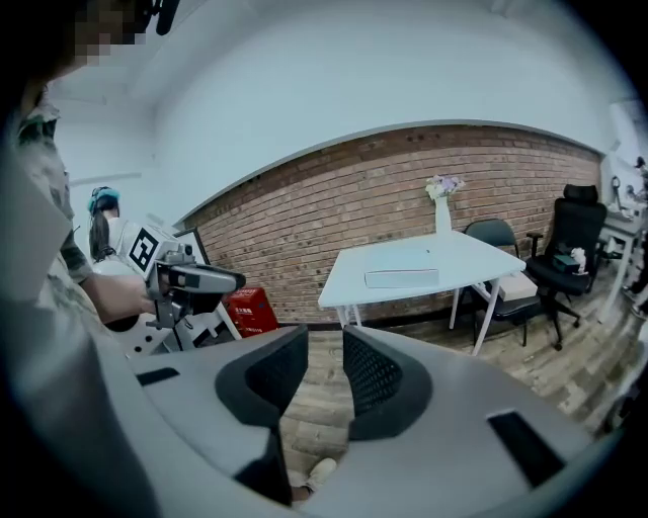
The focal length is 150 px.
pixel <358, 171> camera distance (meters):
0.910
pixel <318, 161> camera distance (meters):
0.943
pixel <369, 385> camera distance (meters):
0.078
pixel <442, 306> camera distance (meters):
1.062
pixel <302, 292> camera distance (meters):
1.324
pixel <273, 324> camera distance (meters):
1.487
